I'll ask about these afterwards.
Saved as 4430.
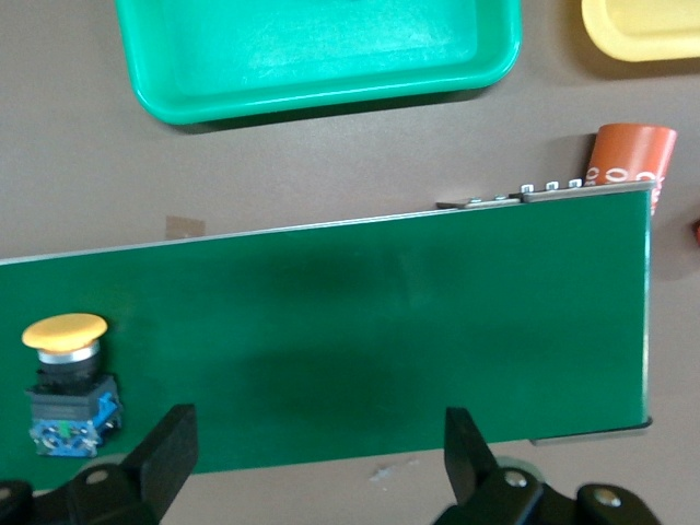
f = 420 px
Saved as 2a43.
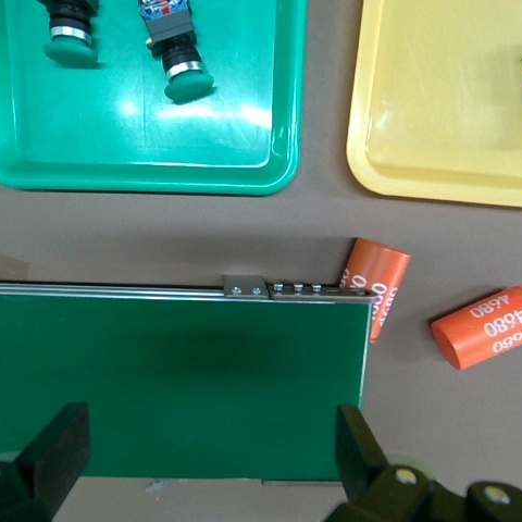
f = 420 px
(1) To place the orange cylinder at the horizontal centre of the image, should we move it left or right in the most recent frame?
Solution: left
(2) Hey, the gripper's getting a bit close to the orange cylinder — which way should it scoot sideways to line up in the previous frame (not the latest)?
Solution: right
